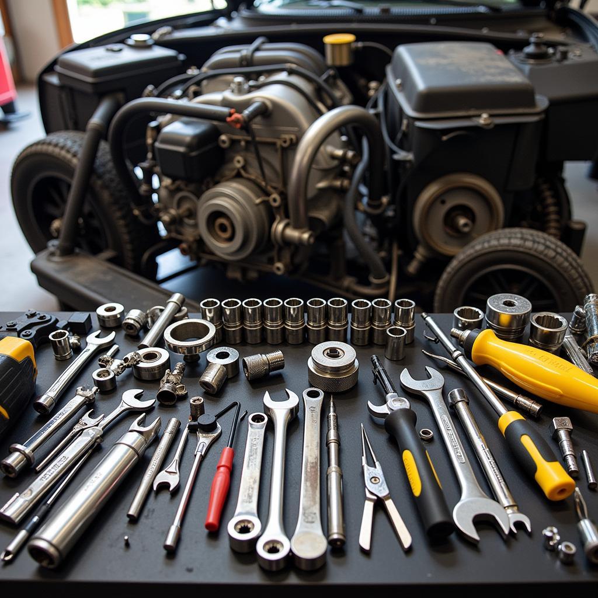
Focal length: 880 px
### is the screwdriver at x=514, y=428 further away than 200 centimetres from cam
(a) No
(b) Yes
a

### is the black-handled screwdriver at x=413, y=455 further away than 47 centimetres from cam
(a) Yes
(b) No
a

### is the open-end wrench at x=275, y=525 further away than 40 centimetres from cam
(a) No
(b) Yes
b

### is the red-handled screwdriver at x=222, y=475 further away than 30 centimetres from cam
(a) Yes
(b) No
a

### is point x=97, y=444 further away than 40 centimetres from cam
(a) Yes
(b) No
a

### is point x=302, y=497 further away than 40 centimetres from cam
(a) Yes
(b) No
a

